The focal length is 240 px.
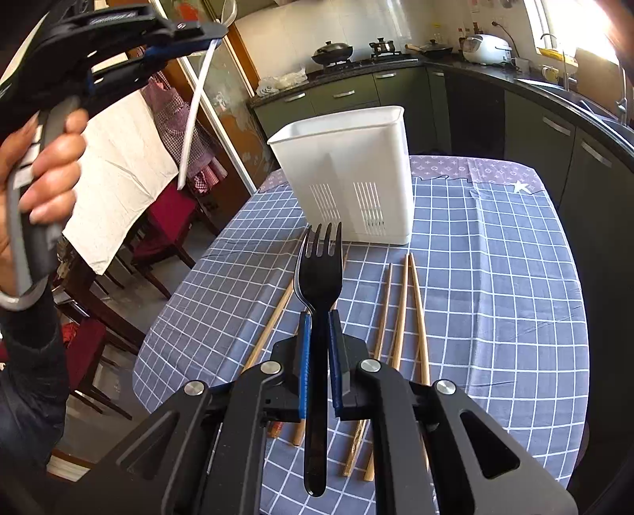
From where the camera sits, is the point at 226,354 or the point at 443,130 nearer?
the point at 226,354

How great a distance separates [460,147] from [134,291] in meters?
2.915

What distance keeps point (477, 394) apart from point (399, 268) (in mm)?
164

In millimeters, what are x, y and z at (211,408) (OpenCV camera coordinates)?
(-33, 47, 63)

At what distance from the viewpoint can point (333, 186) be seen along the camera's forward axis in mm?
257

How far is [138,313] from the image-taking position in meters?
1.622

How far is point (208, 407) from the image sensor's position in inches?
2.47

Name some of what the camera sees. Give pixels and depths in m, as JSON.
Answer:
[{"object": "white utensil holder", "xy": [349, 170], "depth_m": 0.232}, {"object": "black fork", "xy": [319, 277], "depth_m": 0.132}, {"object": "wooden chopsticks", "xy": [401, 305], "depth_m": 0.236}]

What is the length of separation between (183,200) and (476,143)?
1.742 m

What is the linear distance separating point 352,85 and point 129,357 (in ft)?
8.343

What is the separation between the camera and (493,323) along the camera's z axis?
0.616 ft

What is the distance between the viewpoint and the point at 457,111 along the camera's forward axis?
3.444 feet

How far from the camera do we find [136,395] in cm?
26.1

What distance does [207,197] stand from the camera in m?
1.819

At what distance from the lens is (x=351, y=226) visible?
0.975 ft

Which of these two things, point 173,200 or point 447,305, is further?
point 173,200

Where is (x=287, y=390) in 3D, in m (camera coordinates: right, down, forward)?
(-0.009, 0.043, 0.074)

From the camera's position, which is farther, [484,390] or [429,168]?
[429,168]
